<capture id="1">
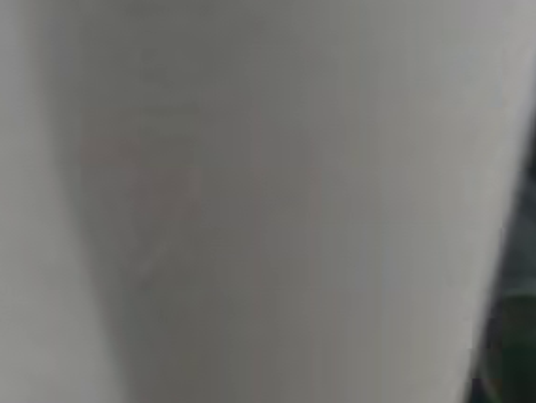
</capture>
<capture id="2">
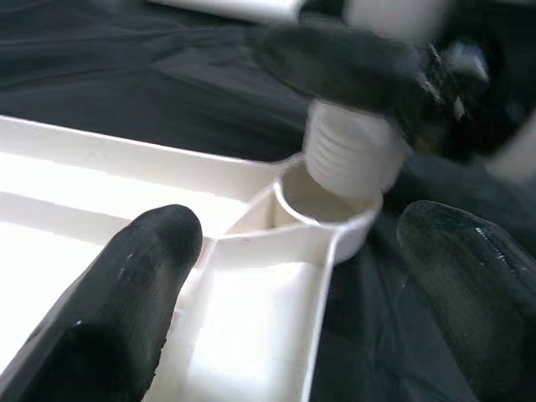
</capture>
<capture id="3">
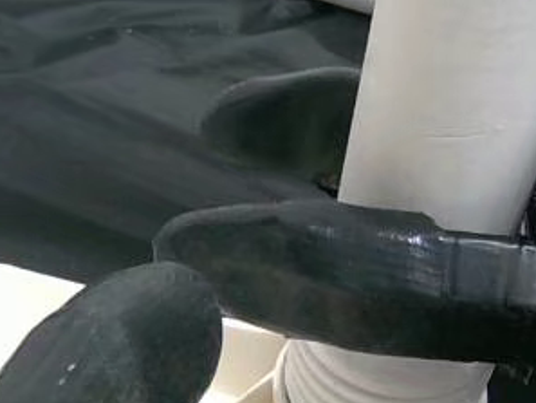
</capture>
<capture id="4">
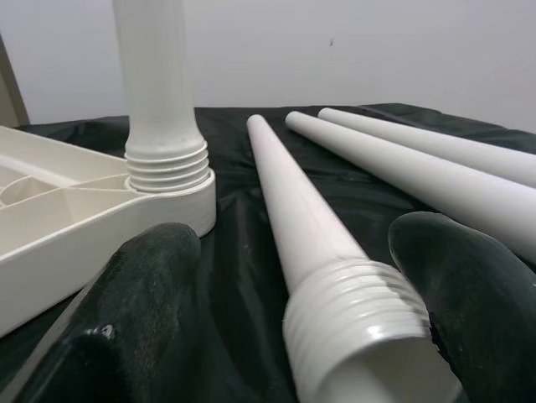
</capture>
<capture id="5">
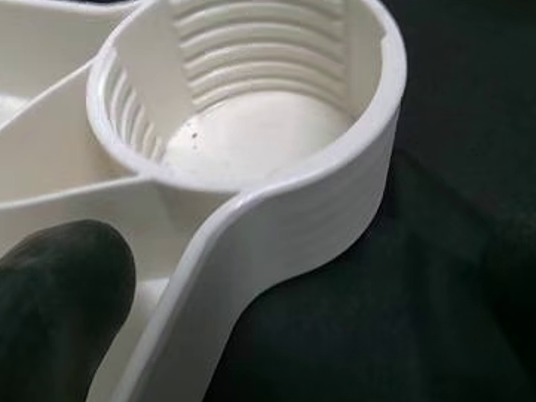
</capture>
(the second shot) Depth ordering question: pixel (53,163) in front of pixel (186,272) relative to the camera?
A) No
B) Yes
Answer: A
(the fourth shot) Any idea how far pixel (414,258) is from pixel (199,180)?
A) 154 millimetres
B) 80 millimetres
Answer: A
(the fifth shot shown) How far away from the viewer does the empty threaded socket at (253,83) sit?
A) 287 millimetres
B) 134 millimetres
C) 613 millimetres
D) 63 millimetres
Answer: B
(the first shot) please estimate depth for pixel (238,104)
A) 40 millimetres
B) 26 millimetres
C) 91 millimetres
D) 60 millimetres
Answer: A
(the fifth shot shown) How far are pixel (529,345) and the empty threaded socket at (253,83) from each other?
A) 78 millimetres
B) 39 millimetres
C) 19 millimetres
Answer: A
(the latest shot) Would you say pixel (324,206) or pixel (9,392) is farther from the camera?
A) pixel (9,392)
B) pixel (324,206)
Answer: B
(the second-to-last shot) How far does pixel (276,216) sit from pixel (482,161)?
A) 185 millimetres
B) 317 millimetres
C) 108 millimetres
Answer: A
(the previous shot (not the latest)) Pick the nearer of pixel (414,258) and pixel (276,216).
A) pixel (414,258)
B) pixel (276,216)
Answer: A
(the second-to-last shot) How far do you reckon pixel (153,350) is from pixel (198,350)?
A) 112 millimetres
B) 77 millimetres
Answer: B
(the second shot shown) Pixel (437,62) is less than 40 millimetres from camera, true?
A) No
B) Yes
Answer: A
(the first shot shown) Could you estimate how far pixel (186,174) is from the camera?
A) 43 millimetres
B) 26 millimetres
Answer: A
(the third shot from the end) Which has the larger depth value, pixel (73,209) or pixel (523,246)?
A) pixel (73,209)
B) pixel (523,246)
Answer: A
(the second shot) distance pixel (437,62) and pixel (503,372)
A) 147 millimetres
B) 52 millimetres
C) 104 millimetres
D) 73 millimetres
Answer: D
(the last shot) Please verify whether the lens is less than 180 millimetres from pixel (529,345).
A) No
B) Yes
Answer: B
